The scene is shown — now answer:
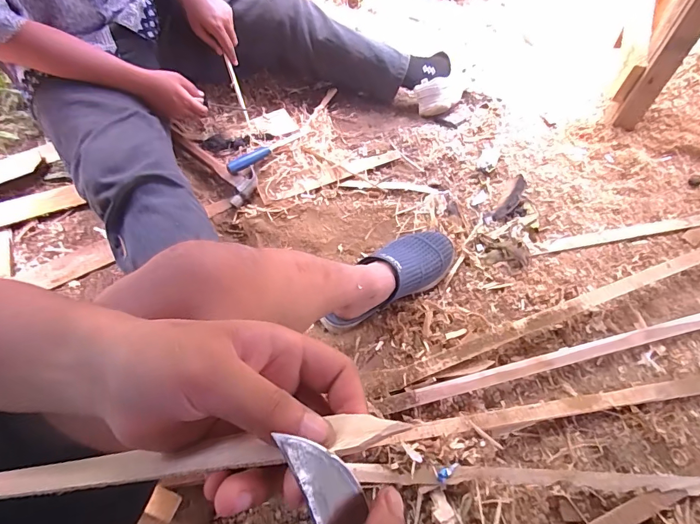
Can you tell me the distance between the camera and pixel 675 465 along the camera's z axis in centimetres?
59.6

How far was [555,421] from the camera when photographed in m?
0.63

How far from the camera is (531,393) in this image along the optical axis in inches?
25.97

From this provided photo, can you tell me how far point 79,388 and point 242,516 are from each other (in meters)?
0.45

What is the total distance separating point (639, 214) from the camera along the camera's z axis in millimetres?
822

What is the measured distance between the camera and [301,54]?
3.245ft

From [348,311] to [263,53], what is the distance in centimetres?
71.0

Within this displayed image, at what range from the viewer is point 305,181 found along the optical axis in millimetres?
891

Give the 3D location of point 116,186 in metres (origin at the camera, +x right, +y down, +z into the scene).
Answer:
(-0.392, -0.128, 0.677)

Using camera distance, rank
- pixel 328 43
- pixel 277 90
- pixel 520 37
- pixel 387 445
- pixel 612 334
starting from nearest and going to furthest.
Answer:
pixel 387 445 < pixel 612 334 < pixel 328 43 < pixel 277 90 < pixel 520 37

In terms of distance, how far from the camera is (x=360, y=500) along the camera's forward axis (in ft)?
0.58

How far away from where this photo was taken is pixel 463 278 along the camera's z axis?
76.3cm

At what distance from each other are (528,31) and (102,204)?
177.5 centimetres

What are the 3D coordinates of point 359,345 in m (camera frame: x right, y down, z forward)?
(0.015, 0.135, 0.687)

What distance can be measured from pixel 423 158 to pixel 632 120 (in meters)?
0.46

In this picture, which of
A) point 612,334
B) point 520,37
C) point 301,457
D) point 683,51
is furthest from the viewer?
point 520,37

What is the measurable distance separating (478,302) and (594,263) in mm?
235

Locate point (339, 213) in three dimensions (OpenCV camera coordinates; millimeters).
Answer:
(-23, -102, 848)

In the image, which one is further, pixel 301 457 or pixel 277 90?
pixel 277 90

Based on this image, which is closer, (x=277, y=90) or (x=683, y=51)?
(x=683, y=51)

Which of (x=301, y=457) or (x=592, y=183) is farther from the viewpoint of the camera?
(x=592, y=183)

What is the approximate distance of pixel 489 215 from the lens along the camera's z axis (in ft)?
2.73

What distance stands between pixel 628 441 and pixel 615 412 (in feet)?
0.13
